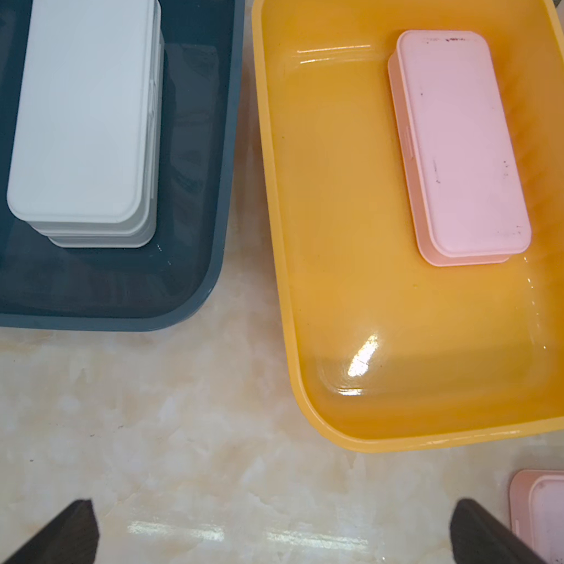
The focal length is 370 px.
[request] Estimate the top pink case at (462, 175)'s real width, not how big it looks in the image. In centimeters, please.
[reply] 9.1
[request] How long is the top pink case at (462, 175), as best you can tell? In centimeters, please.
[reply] 20.2
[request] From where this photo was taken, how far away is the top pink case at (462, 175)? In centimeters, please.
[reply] 30.7
